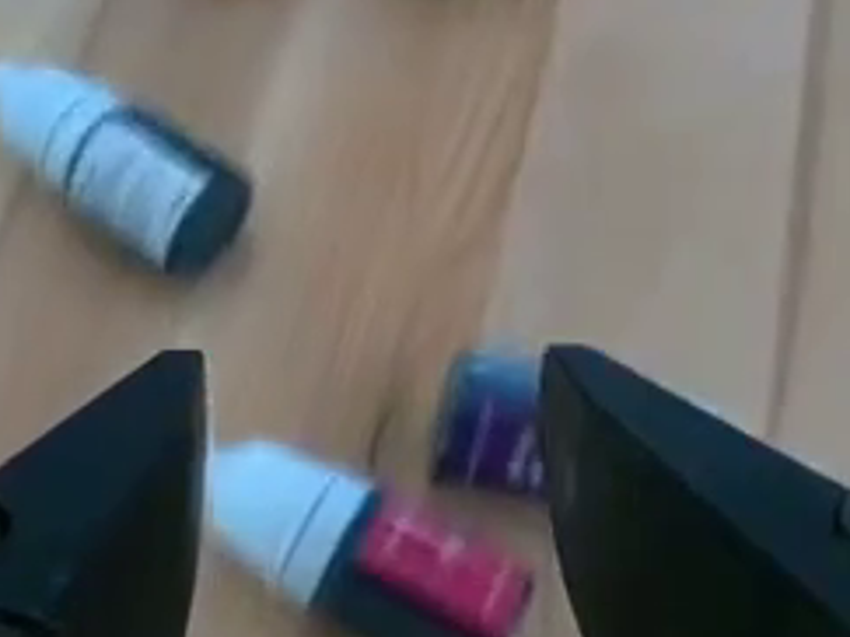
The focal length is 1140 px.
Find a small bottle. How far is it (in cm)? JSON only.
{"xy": [365, 561], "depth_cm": 13.9}
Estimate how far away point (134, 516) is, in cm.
7.5
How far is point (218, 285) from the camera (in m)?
0.178
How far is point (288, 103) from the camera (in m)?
0.195
